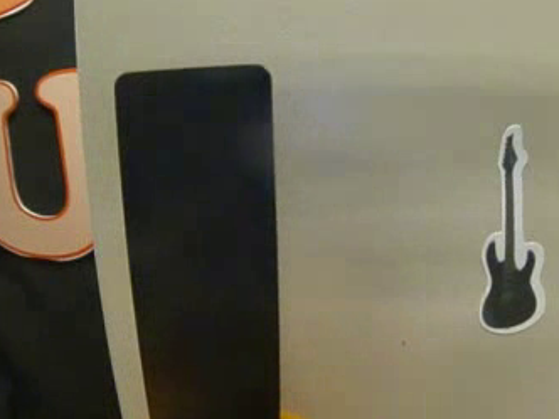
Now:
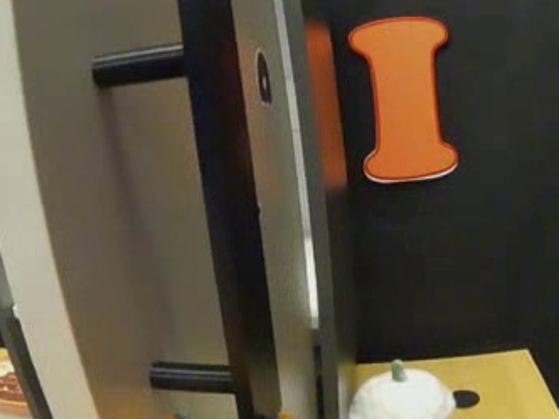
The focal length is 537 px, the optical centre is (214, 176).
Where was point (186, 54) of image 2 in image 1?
moved
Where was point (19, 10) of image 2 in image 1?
moved
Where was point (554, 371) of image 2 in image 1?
out of view
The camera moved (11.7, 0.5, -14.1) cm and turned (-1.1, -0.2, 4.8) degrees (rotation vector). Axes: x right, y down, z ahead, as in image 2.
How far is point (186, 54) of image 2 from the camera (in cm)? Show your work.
In image 1: it moved, so can't triangulate
Estimated depth: about 11.4 cm
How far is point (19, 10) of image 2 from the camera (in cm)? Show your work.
In image 1: it moved, so can't triangulate
Estimated depth: about 10.2 cm
